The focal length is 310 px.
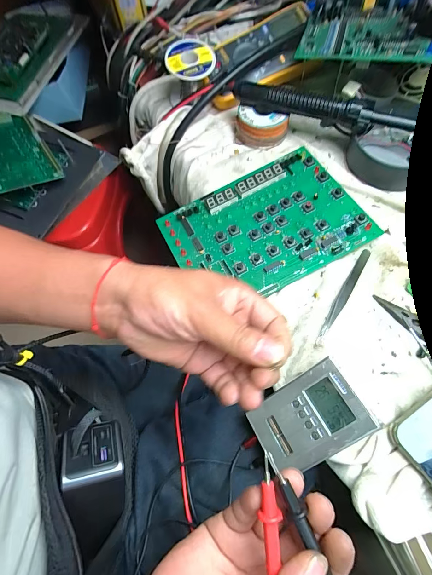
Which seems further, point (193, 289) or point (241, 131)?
point (241, 131)

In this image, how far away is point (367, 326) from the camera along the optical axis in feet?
1.03

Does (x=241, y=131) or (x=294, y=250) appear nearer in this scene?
(x=294, y=250)

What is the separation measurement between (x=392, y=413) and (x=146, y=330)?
0.745ft

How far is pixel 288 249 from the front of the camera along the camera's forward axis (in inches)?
13.79

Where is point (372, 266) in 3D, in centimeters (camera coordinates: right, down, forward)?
(17.4, -2.4, 34.6)

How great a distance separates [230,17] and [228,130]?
0.24m

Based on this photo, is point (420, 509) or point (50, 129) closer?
point (420, 509)

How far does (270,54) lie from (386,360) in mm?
418

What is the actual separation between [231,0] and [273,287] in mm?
516

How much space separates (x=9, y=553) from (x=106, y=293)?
19.0 cm

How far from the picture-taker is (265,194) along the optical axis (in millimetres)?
385

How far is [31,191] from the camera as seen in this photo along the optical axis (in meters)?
0.57

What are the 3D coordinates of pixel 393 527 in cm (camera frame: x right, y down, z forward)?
(14.1, 19.1, 24.7)

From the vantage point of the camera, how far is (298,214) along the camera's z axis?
0.37 meters

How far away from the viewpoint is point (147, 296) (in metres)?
0.21

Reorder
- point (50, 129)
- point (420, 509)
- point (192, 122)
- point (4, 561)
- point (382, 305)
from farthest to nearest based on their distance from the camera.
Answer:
point (50, 129), point (192, 122), point (382, 305), point (420, 509), point (4, 561)

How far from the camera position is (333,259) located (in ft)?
1.12

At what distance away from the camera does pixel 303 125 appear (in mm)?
435

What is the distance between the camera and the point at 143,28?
52.8 centimetres

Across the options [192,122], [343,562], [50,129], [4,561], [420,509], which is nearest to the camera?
[343,562]

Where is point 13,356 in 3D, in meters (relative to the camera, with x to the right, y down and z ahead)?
(-0.168, 0.057, 0.256)

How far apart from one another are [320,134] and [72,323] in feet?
1.31
